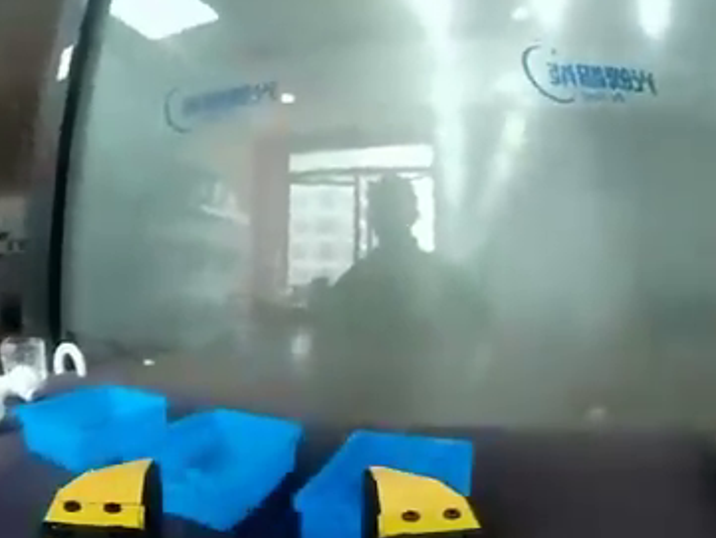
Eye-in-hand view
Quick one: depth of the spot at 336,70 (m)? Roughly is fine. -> 0.63
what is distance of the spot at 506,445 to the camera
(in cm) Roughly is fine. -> 49
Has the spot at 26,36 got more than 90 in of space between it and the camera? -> No
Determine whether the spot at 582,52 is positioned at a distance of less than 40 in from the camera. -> Yes
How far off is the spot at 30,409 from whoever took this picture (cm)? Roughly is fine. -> 34
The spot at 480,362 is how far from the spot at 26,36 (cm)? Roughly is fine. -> 156
